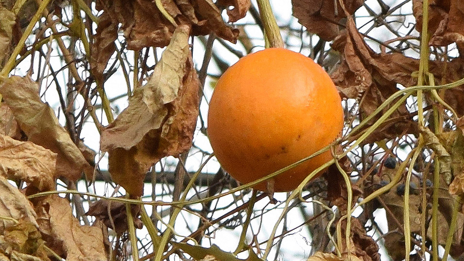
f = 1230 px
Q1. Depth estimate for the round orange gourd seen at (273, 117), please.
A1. ~38.3 in.

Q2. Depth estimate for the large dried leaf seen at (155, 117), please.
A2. ~37.0 in.

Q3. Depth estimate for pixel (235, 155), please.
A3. ~38.7 in.

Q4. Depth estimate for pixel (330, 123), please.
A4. ~39.3 in.

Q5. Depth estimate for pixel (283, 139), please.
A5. ~38.3 in.

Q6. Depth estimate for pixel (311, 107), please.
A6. ~38.8 in.

